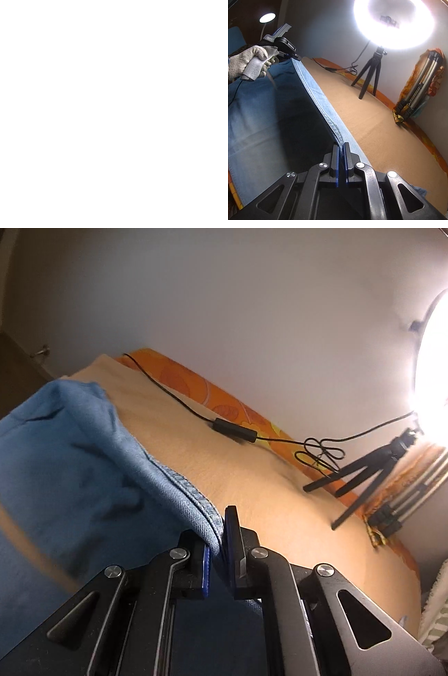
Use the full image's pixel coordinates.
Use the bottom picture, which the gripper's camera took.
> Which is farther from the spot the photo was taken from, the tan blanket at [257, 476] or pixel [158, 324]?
pixel [158, 324]
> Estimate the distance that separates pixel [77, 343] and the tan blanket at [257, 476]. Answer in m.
roughly 0.611 metres
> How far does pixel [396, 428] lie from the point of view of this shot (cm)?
roughly 30.0 centimetres
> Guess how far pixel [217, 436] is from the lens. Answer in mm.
roughly 308 millimetres
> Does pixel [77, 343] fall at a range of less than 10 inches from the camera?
nope
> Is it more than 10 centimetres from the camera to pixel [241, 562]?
nope
